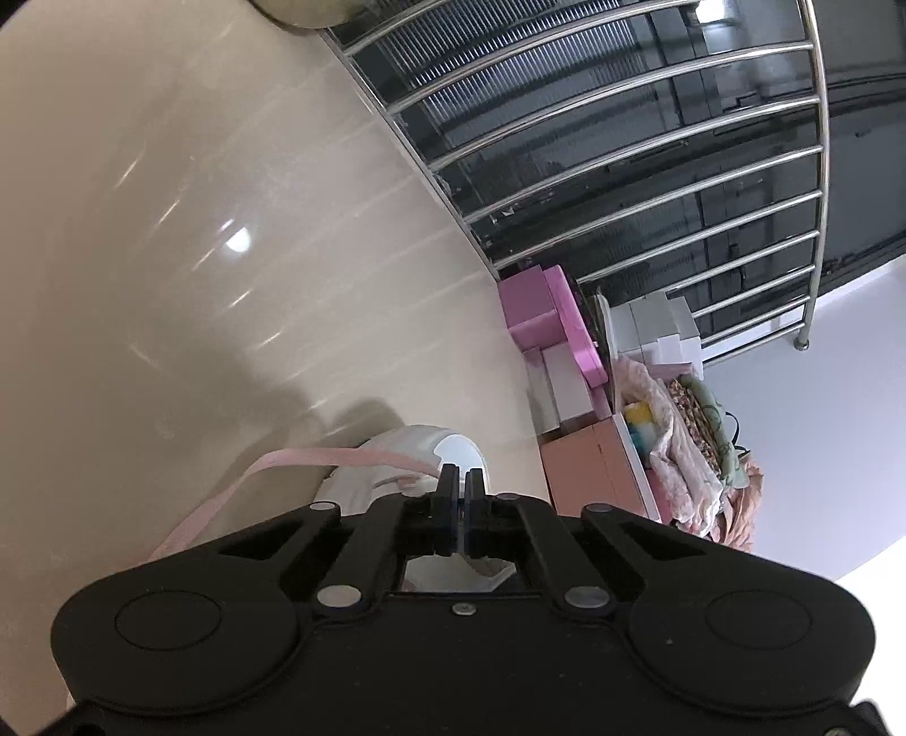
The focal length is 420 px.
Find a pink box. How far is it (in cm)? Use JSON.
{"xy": [530, 312], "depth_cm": 78.2}
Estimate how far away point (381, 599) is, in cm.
6.0
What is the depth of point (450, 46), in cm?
52.2
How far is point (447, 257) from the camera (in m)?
0.598
